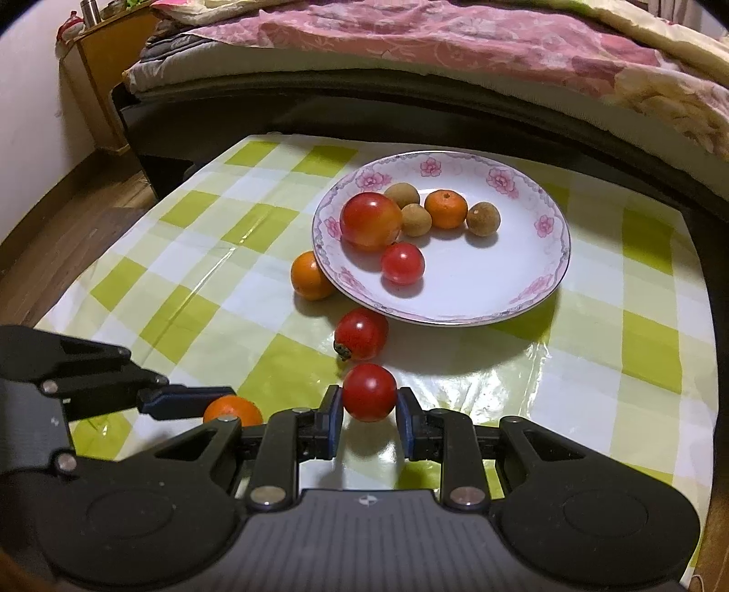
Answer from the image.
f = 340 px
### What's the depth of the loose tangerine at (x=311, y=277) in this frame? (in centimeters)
21.8 centimeters

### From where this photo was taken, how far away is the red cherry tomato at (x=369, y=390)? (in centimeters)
13.6 centimeters

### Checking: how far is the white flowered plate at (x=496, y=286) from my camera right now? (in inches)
8.5 inches

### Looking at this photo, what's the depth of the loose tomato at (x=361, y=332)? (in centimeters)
18.9 centimeters

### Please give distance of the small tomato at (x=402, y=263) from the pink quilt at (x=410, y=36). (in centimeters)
21.1 centimeters

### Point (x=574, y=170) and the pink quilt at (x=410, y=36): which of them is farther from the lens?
point (x=574, y=170)

